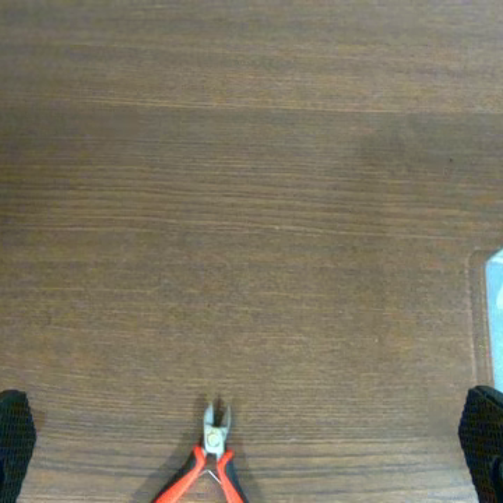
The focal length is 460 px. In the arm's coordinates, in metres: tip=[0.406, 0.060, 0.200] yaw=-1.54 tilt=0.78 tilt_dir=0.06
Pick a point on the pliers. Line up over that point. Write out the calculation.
Pliers: at (213, 446)
Spot straight below the gripper: (256, 407)
Error right in the picture: about -0.027 m
Error up in the picture: about -0.023 m
Picture right, in the arm's axes = (cos(yaw), sin(yaw)) = (cos(-1.54), sin(-1.54)) = (0.031, -1.000)
Picture up, in the arm's axes = (-sin(yaw), cos(yaw)) = (1.000, 0.031)
Move = error right * picture right + error up * picture up = -0.027 * (0.031, -1.000) + (-0.023) * (1.000, 0.031) = (-0.024, 0.026) m
New position = tip + move = (0.406, 0.060) + (-0.024, 0.026) = (0.382, 0.086) m
Distance to move = sqrt((-0.024)^2 + 0.026^2) = 0.035 m
Lined up to begin with (within 0.02 m)? 0.035 >= 0.02, so no
